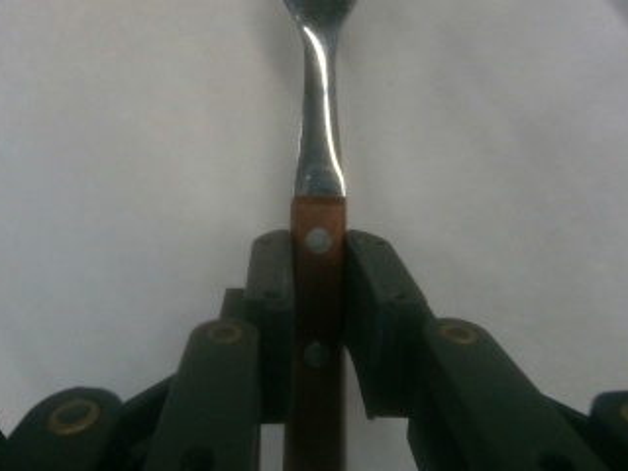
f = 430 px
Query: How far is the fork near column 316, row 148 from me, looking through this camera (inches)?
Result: 3.5
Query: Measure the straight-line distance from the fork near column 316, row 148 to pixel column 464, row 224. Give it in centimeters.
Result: 6.1
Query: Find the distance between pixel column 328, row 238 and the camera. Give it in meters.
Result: 0.089
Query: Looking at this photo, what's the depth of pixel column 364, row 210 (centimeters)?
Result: 12.7
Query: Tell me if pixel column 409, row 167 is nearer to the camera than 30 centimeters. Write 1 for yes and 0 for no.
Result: 1
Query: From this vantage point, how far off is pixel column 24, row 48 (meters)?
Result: 0.122
